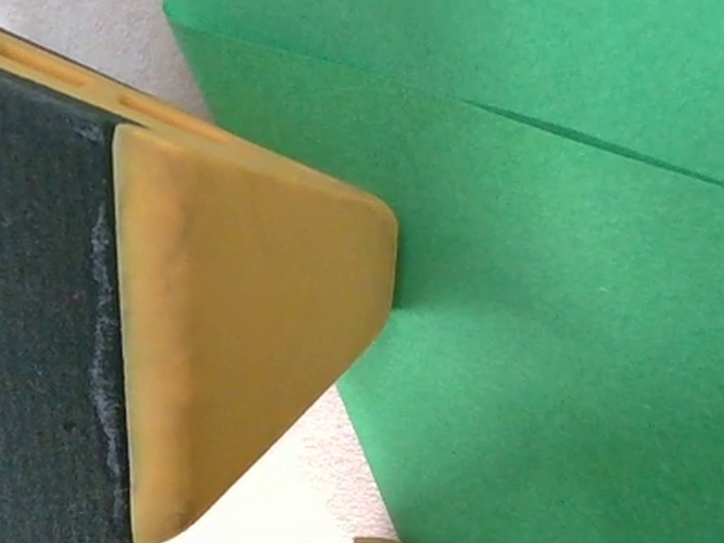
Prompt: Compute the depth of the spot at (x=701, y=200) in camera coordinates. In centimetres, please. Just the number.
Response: 6.5

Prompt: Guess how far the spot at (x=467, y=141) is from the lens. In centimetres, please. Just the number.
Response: 7.8

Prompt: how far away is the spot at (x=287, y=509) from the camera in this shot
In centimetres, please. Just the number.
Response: 10.8

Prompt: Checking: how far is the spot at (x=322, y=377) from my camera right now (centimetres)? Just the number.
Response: 7.3

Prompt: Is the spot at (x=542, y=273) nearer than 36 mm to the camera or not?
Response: no

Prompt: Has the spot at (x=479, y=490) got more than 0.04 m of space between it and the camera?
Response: yes

